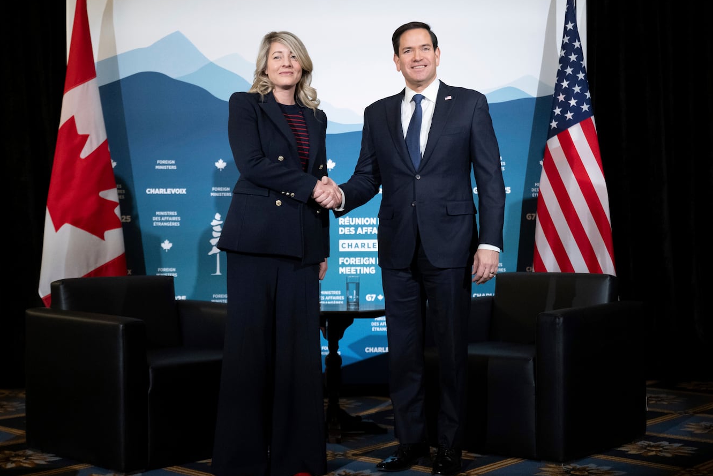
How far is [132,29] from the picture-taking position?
485cm

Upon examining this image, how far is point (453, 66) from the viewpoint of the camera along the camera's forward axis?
4975 millimetres

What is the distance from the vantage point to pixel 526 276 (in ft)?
13.0

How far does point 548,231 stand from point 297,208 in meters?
2.22

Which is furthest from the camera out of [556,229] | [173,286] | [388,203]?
[556,229]

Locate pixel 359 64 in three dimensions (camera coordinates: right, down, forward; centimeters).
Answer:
(2, -106, 496)

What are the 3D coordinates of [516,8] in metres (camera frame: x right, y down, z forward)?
(0.97, -1.40, 4.99)

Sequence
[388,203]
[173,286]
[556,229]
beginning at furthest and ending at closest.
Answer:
[556,229]
[173,286]
[388,203]

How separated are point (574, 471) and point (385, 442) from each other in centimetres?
89

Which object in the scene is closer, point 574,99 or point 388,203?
point 388,203

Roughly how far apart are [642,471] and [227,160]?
2919 mm

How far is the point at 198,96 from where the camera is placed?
489cm

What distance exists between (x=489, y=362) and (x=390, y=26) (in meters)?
2.42

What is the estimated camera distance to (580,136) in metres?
4.78

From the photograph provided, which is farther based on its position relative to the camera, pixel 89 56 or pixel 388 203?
pixel 89 56

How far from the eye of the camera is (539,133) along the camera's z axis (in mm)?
5044

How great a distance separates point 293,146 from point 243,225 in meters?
0.36

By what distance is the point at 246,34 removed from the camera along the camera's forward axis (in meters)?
4.90

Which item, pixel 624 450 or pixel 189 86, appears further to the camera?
pixel 189 86

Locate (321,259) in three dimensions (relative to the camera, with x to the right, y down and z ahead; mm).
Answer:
(-135, 81, 3097)

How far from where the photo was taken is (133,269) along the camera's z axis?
16.0 feet

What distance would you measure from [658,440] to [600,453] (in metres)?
0.41

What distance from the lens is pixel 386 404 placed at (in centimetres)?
465
